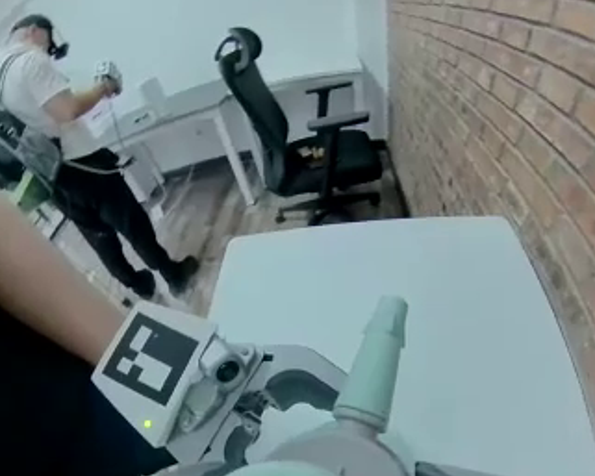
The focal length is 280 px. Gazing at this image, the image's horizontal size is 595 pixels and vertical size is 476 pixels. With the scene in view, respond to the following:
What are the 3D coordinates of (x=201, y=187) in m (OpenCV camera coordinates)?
(-0.869, -0.476, 2.620)

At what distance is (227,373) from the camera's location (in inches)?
7.30

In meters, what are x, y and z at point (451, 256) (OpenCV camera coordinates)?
(0.279, 0.021, 0.473)

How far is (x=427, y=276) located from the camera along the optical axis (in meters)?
0.450

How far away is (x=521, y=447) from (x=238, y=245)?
627 millimetres

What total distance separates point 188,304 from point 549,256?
170.8 cm

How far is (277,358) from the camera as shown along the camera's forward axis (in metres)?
0.204

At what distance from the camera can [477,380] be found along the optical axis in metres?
0.300

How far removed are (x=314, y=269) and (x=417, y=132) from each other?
1.087 meters

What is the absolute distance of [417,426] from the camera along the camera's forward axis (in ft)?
0.908

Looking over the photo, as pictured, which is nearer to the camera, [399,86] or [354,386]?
[354,386]

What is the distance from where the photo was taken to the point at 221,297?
52.4 cm

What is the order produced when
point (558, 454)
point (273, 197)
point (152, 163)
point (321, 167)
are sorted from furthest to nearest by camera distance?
point (152, 163), point (273, 197), point (321, 167), point (558, 454)

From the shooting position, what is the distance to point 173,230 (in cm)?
224.6

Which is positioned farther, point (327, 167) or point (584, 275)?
point (327, 167)

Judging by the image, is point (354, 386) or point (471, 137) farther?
point (471, 137)

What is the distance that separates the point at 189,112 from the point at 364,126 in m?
1.307

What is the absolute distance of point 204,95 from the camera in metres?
1.945

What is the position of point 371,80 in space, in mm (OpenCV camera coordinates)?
(511, -1196, 2060)

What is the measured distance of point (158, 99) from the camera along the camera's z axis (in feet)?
6.027

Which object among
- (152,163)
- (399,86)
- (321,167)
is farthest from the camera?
(152,163)

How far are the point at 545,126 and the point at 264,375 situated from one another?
1.856ft

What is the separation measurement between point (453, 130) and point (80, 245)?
10.714 ft
